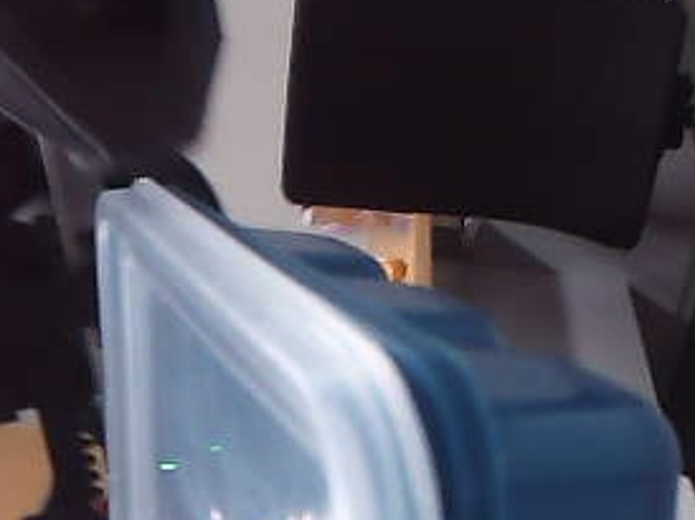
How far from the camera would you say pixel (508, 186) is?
2.09 m
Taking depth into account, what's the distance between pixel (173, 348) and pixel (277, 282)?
0.04 m
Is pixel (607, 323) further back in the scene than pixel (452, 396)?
yes
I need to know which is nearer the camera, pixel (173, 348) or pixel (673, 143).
pixel (173, 348)
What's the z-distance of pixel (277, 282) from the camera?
0.12 m
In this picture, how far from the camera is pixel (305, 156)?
2.06 m
